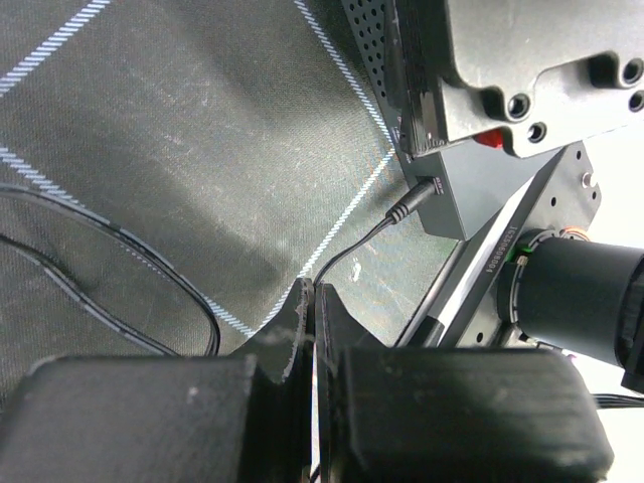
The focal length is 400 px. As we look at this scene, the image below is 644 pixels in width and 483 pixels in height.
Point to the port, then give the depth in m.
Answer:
[430,181], 0.177 m

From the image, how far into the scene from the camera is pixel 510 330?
9.11 inches

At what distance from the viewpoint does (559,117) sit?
7.1cm

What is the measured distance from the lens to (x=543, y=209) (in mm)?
241

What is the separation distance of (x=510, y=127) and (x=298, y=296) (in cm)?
8.2

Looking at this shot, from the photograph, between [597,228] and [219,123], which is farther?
[597,228]

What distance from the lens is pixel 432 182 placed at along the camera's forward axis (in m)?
0.18

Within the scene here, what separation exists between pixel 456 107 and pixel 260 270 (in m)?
0.10

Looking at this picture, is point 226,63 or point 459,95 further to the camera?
point 226,63

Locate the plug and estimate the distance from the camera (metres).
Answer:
(410,205), 0.170 metres

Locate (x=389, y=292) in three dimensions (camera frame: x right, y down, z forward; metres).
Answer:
(0.033, 0.024, 0.194)

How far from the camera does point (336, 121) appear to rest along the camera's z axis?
0.16 meters

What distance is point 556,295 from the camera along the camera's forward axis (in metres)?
0.20

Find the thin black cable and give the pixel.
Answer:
(344, 251)

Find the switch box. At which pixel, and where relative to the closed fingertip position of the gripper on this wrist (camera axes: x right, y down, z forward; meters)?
(473, 186), offset (0.072, -0.044, 0.030)

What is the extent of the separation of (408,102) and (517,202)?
0.18m

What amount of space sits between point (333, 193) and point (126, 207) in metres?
0.08

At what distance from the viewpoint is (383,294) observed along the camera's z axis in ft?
0.63

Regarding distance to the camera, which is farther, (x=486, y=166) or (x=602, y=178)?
(x=602, y=178)

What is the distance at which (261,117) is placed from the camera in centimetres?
14.3

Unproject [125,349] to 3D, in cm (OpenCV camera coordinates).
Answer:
(-6.5, 3.5, 12.8)
